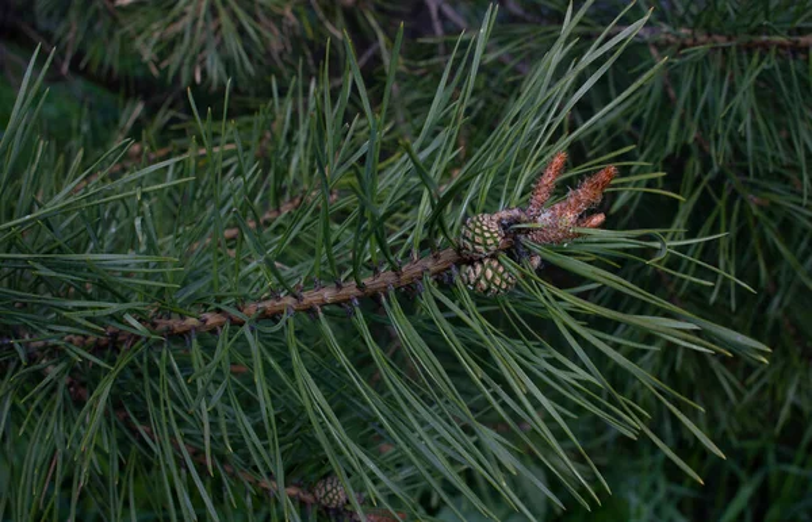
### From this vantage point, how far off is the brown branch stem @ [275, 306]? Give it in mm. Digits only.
438

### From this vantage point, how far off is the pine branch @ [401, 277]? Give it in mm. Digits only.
423

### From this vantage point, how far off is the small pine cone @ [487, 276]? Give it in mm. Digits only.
405

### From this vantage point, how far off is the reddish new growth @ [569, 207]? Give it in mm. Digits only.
389

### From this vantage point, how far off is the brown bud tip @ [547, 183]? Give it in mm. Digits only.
398

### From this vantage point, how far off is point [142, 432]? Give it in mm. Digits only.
464

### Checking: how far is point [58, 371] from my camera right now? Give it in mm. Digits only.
463

